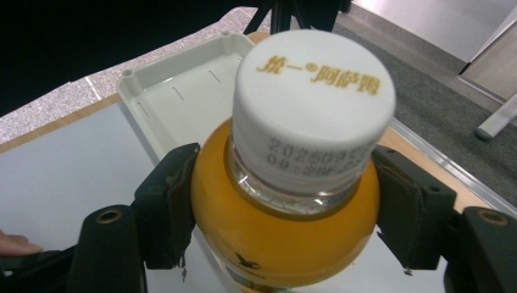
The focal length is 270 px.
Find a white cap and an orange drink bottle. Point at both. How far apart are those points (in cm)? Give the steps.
White cap: at (313, 78), depth: about 5.6 cm
Orange drink bottle: at (287, 238), depth: about 6.9 cm
Gap across the image: about 3.9 cm
Depth gap = 6.9 - 5.6 = 1.3 cm
Total distance = sqrt(gap across the image^2 + depth gap^2) = sqrt(3.9^2 + 1.3^2) = 4.1 cm
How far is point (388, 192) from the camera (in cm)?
8.4
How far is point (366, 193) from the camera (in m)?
0.080
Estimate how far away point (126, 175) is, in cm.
32.2
